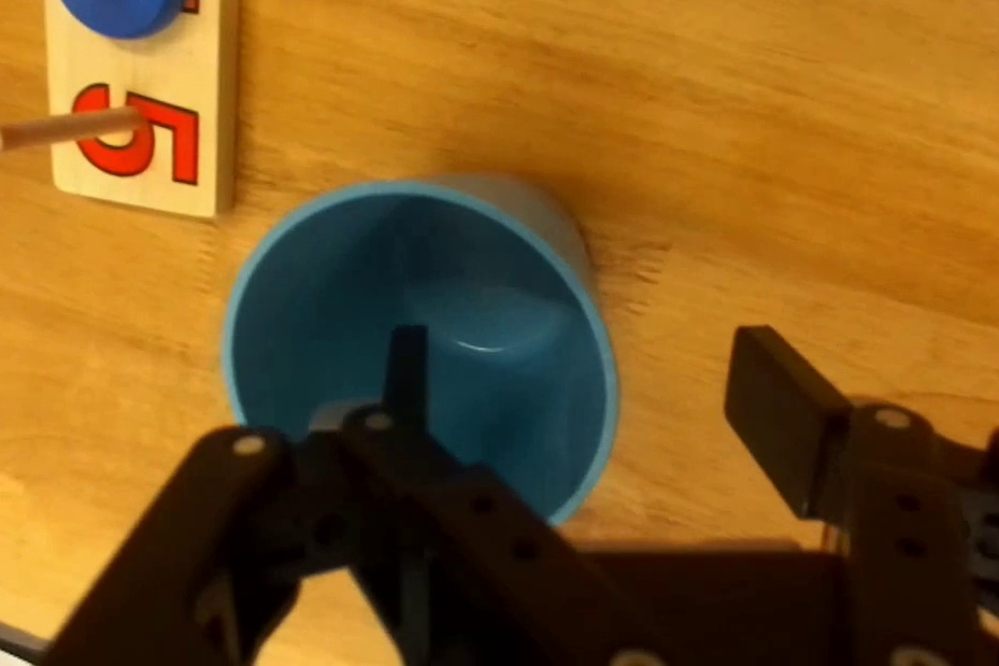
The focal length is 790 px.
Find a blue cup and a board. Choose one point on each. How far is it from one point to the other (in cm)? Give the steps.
Blue cup: pixel (448, 253), depth ≈ 23.2 cm
Board: pixel (161, 167), depth ≈ 23.4 cm
Difference across the image ≈ 8.9 cm
Depth difference = 23.4 − 23.2 = 0.2 cm
Distance = √(difference across the image² + depth difference²) = √(8.9² + 0.2²) = 8.9 cm
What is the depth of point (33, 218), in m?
0.263
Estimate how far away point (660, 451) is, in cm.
23.5
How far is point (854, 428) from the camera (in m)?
0.122
